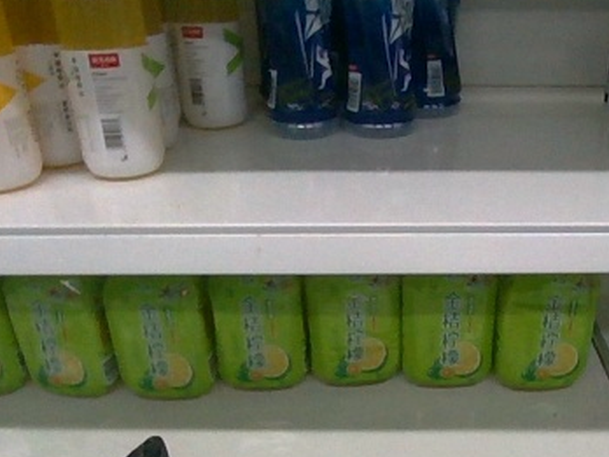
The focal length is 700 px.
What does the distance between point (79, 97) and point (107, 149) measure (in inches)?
1.71

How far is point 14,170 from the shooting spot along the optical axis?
0.576 meters

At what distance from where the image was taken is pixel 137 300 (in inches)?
27.08

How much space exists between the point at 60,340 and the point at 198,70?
30.0 centimetres

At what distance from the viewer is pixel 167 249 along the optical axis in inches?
19.94

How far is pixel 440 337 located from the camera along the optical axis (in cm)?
69.5

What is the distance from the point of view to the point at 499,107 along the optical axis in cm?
76.3

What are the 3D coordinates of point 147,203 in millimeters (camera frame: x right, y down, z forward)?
(-117, -18, 549)

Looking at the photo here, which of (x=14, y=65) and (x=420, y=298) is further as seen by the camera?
(x=420, y=298)

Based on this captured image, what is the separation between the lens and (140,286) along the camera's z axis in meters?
0.675

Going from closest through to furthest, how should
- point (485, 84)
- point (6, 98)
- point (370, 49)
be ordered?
point (6, 98)
point (370, 49)
point (485, 84)

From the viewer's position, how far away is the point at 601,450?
2.059 ft

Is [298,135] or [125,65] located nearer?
[125,65]

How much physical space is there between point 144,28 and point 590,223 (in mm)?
369

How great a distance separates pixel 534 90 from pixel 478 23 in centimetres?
10.0

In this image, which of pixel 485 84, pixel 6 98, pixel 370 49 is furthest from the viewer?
pixel 485 84

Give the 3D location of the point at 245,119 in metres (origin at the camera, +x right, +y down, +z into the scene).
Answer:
(-0.058, -0.112, 0.751)

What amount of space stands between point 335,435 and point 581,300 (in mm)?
281

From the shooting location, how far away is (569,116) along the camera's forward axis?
0.728 m

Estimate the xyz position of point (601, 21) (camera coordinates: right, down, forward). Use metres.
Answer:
(0.324, -0.227, 0.749)

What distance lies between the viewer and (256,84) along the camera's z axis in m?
0.780

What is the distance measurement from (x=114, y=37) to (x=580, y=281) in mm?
466
